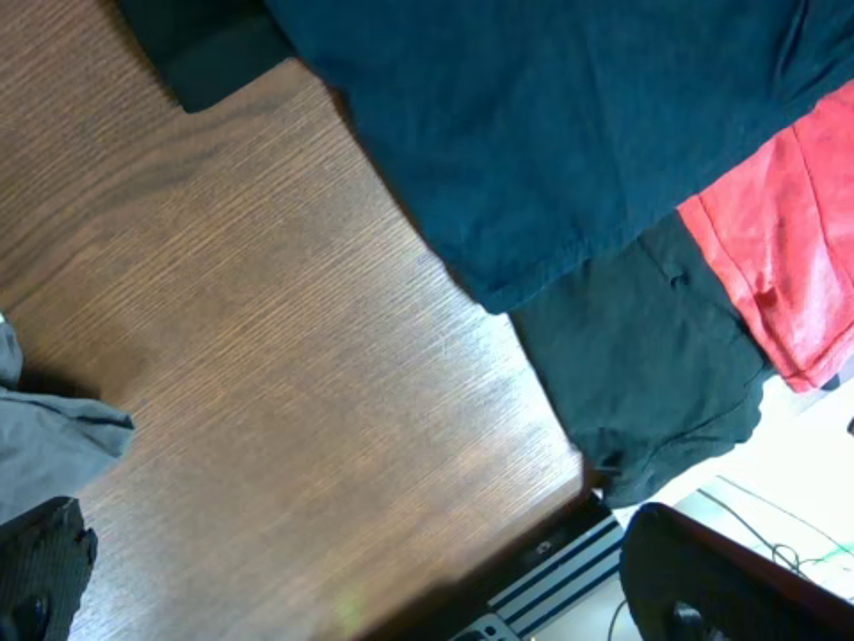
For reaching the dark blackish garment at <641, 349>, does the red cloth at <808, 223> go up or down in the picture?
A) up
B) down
B) down
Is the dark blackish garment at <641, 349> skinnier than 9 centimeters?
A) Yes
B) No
B) No
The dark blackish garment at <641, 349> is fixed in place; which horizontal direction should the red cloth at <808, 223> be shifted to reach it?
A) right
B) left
B) left
